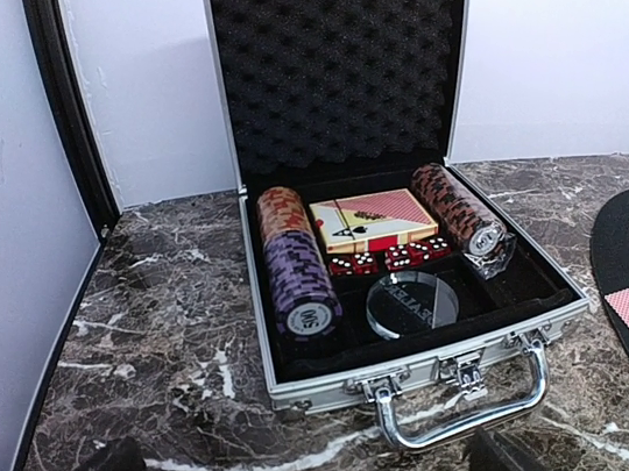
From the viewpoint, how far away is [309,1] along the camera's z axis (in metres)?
0.260

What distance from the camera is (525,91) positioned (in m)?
0.440

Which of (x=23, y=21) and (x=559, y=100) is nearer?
(x=23, y=21)

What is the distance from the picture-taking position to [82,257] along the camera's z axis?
403 mm

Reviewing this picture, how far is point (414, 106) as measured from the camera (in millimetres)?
341

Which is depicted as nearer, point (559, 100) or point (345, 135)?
point (345, 135)

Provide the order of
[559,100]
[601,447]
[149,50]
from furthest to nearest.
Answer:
1. [559,100]
2. [149,50]
3. [601,447]

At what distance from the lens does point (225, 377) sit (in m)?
0.229

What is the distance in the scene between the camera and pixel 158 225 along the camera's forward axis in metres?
0.386

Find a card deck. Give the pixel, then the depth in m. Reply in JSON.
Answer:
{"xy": [373, 219], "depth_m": 0.315}

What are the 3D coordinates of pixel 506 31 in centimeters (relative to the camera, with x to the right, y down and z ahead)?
(22.8, -24.1, 39.5)

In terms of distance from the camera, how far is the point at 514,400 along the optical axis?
0.197 metres

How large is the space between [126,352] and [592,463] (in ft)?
0.982

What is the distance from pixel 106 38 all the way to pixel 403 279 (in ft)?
1.232

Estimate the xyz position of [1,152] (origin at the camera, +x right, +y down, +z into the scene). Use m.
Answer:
(-0.267, -0.074, 0.265)

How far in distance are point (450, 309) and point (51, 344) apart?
13.55 inches

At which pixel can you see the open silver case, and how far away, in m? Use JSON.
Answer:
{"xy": [400, 379], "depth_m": 0.192}

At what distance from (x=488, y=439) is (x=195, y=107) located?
415mm

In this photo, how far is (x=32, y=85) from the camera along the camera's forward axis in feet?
1.025
